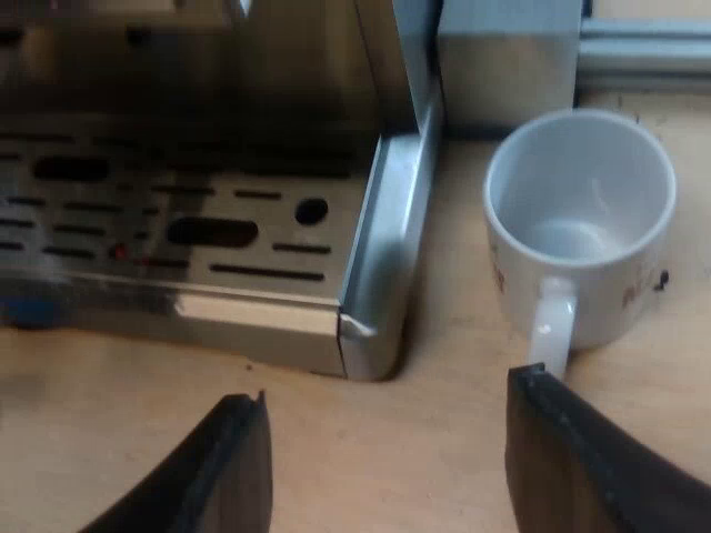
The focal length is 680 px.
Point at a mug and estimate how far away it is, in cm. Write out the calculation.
Location: (584, 222)
Edges: (567, 110), (603, 345)
Size in pixels = sqrt((603 - 567)^2 + (345 - 110)^2) = 238 px
Actual size: about 12.5 cm
Distance from the camera = focal length * actual size / size in pixels = 680 * 12.5 / 238 = 35.7 cm
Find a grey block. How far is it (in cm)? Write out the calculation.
Location: (506, 61)
Edges: (439, 64), (577, 64)
Size in pixels = 577 - 439 = 138 px
Actual size: about 7.7 cm
Distance from the camera = focal length * actual size / size in pixels = 680 * 7.7 / 138 = 37.9 cm
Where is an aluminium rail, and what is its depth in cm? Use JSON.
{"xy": [644, 56], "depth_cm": 40.3}
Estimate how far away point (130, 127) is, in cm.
43.3
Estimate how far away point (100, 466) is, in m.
0.40
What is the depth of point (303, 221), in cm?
37.8
